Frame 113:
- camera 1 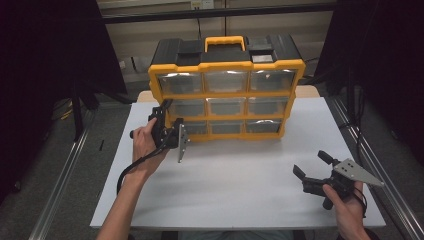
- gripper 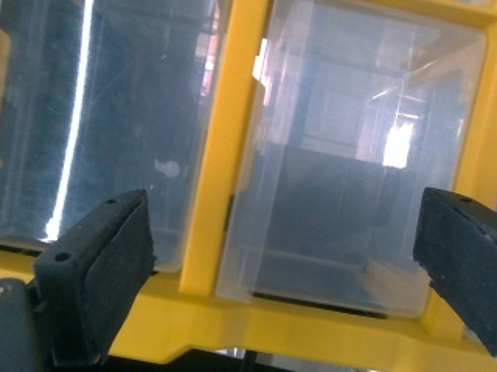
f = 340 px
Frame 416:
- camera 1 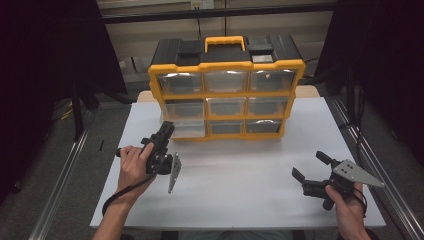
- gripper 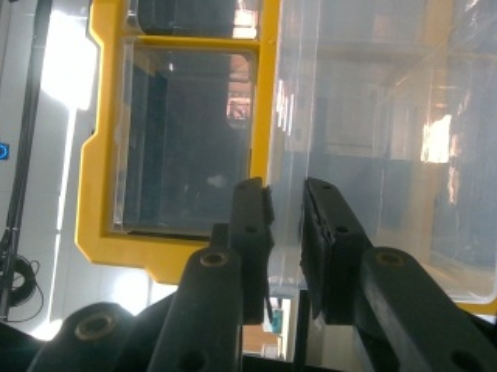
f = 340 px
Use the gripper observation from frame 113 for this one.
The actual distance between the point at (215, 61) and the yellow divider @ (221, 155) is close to 1.5 in.
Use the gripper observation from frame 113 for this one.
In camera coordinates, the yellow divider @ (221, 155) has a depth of 4.6 in.
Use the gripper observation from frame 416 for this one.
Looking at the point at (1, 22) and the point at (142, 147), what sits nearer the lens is the point at (142, 147).
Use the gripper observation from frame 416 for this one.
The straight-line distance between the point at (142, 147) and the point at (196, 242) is 2.7 in.
